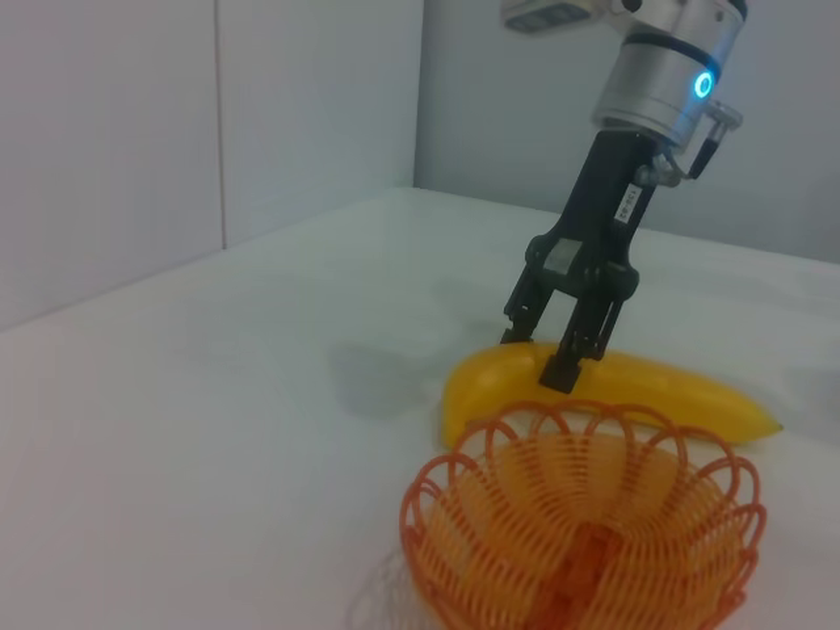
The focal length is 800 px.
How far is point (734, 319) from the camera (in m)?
0.658
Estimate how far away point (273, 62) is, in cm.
74.6
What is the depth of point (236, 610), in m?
0.313
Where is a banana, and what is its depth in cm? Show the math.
Position in the image: (671, 386)
Edges: (442, 396), (740, 391)
Span in the image = √((740 − 442)² + (396 − 391)²) = 298 px
True span ≈ 17.5 cm
Depth = focal length × true span / span in the image = 800 × 17.5 / 298 = 47.0 cm
